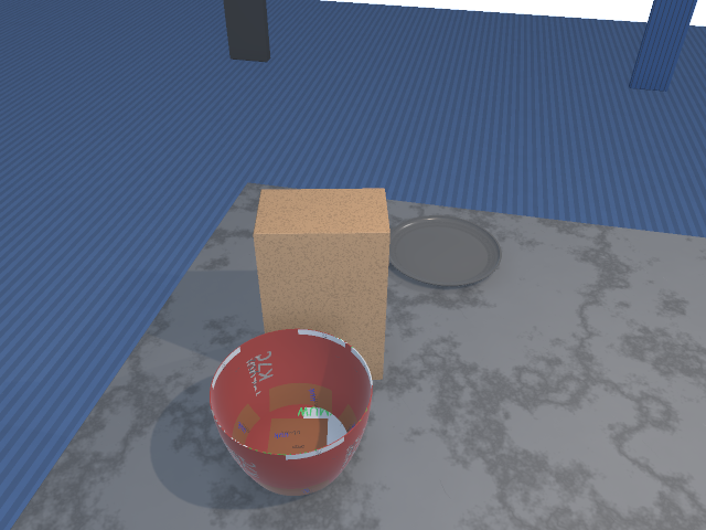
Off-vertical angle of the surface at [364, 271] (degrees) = 0
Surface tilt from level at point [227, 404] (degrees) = 78
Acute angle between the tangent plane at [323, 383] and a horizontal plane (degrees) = 74
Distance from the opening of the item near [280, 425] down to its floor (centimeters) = 10
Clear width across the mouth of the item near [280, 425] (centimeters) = 16
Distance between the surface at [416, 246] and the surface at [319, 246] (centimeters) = 38
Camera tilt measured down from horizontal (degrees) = 38
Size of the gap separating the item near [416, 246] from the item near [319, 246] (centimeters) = 11
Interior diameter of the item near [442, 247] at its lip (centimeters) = 18
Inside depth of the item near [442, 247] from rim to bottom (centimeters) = 1
